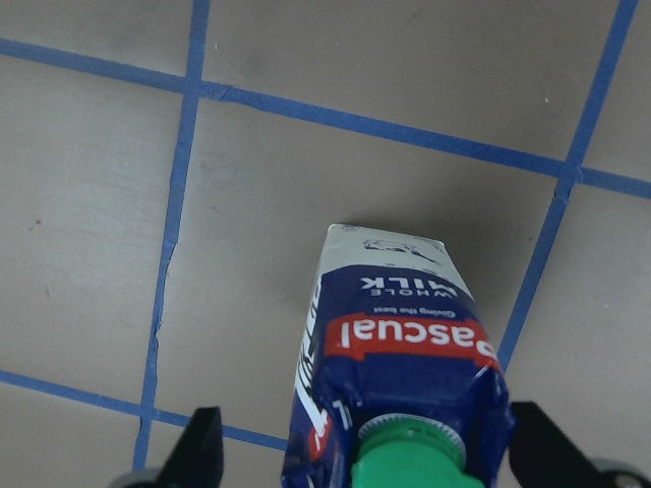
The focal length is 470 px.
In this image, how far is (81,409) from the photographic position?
0.360 metres

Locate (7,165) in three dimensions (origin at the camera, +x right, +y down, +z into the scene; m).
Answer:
(-0.218, -0.051, 0.314)

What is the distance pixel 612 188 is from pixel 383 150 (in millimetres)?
143

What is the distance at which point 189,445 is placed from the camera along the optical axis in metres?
0.120

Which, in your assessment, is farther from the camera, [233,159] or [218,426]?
[233,159]

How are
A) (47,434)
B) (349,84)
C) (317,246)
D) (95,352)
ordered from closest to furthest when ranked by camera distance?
(349,84) → (317,246) → (95,352) → (47,434)

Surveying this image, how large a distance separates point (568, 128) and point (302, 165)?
0.534 feet

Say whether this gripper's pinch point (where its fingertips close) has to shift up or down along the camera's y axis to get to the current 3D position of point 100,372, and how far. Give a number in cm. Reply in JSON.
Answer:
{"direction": "down", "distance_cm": 3.9}

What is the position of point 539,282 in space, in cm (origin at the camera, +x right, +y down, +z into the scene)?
(13.7, 2.7, 30.8)

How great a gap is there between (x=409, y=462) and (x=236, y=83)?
0.240 m

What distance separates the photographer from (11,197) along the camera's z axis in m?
0.320

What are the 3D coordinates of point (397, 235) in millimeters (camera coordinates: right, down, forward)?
(40, -3, 284)

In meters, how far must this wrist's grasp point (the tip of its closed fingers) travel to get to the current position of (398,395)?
0.033

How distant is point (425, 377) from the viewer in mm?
135

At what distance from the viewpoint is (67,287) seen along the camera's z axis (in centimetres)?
33.5

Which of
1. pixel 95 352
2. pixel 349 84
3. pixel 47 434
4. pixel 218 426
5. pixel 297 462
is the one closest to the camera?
pixel 218 426

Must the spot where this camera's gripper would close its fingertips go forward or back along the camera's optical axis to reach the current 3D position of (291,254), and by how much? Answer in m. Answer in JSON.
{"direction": "forward", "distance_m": 0.156}

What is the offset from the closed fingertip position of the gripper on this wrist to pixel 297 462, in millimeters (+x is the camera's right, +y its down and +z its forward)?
(-24, 25, 20)

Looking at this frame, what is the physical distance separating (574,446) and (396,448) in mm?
44

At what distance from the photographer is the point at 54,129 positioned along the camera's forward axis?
30.6cm

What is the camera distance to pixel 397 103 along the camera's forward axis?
28.6cm

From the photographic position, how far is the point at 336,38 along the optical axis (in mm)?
279

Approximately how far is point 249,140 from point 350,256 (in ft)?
0.403

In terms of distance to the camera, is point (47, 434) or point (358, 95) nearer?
point (358, 95)

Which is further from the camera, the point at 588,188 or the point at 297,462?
the point at 588,188

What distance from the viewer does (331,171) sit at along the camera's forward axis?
11.79 inches

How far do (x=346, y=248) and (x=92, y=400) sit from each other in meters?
0.254
